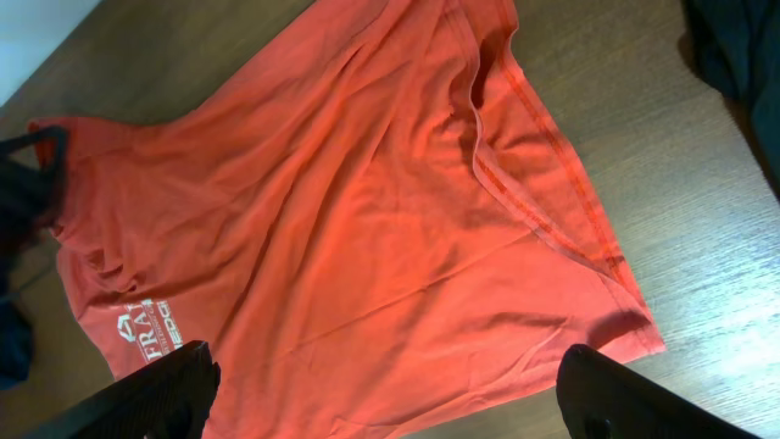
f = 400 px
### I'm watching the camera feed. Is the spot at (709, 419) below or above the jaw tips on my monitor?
below

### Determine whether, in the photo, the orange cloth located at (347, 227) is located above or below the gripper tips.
above

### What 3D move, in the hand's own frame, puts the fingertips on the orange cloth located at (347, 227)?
left by 43 millimeters / down by 111 millimeters / forward by 305 millimeters

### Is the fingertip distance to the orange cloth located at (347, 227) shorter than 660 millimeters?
yep

